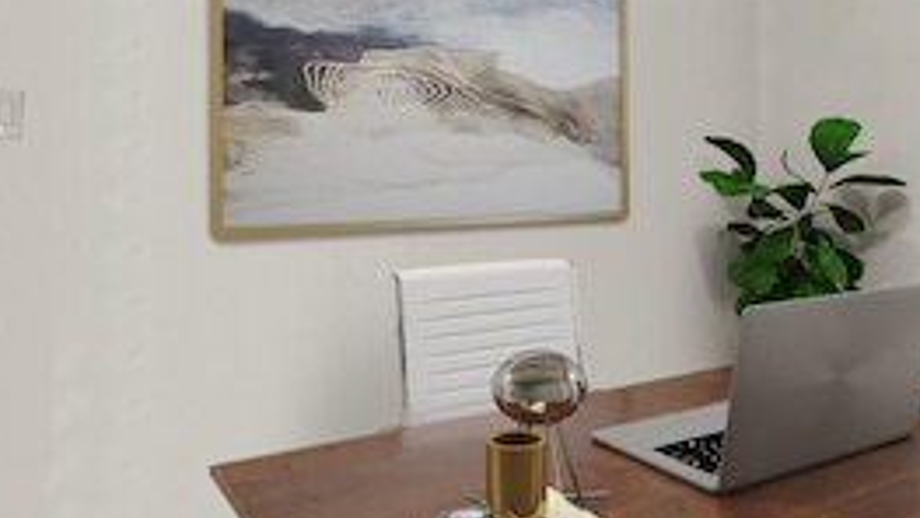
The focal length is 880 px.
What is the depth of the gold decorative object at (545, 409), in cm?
110.4
